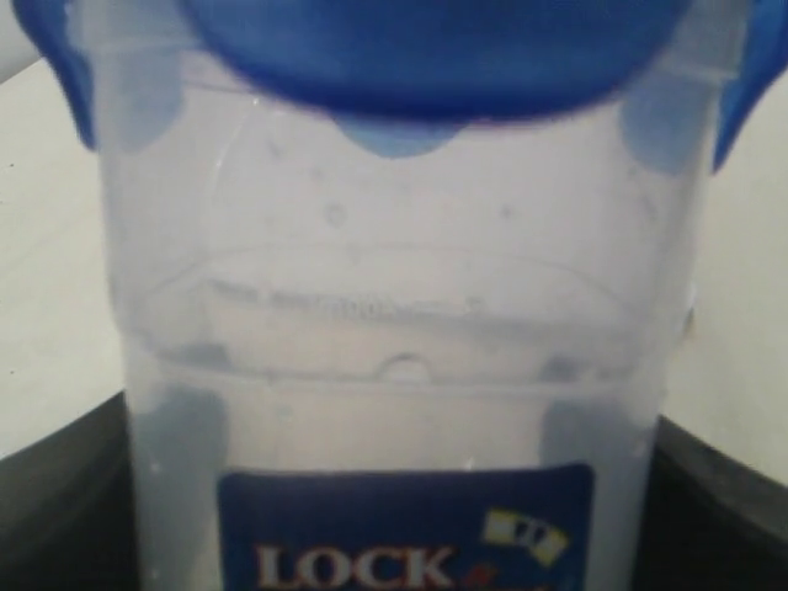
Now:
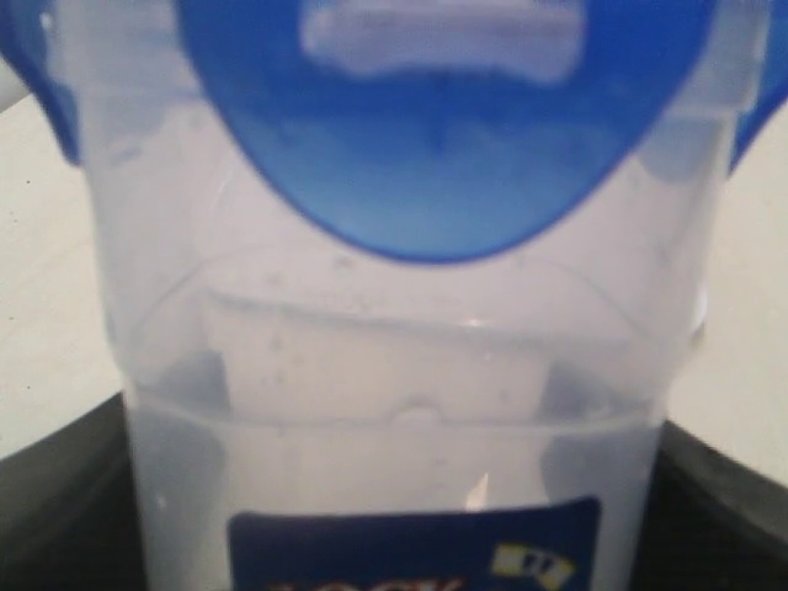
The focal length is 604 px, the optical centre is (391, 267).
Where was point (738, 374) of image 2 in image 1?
[729, 366]
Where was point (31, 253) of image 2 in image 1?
[17, 236]
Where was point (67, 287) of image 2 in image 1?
[53, 271]
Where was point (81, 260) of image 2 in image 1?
[68, 244]
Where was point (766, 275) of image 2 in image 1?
[759, 267]
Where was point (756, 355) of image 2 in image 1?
[748, 347]
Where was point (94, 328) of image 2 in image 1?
[80, 313]
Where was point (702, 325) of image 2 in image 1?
[692, 313]
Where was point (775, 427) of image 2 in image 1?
[766, 419]
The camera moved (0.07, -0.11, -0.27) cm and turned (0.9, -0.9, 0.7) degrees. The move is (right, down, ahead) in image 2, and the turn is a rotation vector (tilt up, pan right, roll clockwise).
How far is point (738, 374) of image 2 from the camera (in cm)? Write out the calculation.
In image 1: (729, 366)
Lens distortion: small
Without the rotation = (729, 366) rotated by (-0.9, 0.9, -0.7) degrees = (744, 372)
Disparity in x = 744 - 738 = 6 px, too small to triangulate
Estimated depth ~ 22.0 cm
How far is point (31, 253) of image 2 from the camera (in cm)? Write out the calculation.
In image 1: (17, 236)
Lens distortion: small
Without the rotation = (17, 236) rotated by (-0.9, 0.9, -0.7) degrees = (30, 250)
Disparity in y = 250 - 253 = -3 px, too small to triangulate
Estimated depth ~ 32.2 cm
